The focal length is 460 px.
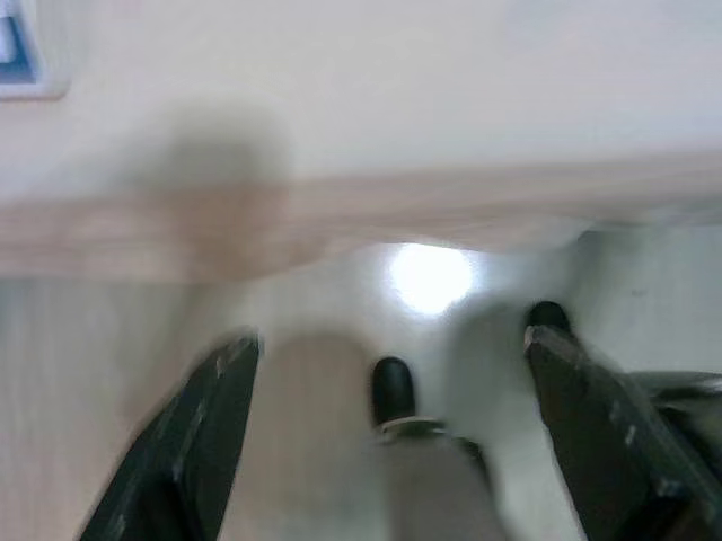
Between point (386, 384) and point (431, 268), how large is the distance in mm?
172

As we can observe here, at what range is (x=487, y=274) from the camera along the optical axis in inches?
25.21

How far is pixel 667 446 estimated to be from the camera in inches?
2.66

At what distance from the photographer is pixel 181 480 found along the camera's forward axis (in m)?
0.065

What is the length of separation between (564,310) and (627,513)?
0.612 meters

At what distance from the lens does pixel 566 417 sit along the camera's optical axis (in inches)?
3.53

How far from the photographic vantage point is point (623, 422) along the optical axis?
0.239 feet

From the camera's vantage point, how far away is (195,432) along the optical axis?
72mm

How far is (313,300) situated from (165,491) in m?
0.589

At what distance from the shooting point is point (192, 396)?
0.256 ft

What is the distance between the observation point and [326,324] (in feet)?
2.154

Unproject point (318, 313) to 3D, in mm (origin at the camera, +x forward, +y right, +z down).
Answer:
(654, -64, 66)

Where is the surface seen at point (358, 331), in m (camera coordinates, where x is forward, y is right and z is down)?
(0.659, -0.007, 0.092)

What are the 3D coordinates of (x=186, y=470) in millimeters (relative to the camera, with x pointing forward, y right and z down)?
(67, -26, 30)

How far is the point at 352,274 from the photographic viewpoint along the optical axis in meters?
0.641

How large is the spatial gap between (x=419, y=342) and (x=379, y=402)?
0.102m
